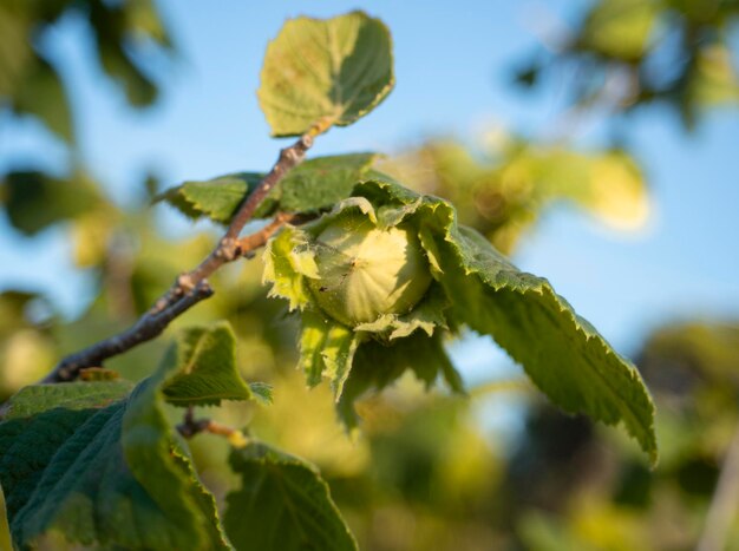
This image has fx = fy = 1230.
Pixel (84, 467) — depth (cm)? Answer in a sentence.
In this image, the depth of pixel (84, 467) is roughly 17.1 centimeters.

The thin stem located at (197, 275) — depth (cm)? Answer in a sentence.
In this image, the depth of the thin stem located at (197, 275) is roughly 20.3 centimeters.

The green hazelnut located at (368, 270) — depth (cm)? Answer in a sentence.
In this image, the depth of the green hazelnut located at (368, 270) is roughly 18.7 centimeters.

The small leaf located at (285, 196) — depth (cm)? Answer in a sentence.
In this image, the depth of the small leaf located at (285, 196) is roughly 21.2 centimeters.

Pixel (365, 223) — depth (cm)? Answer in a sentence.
In this image, the depth of pixel (365, 223) is roughly 19.0 centimeters.

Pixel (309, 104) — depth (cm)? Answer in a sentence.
In this image, the depth of pixel (309, 104) is roughly 22.2 centimeters.

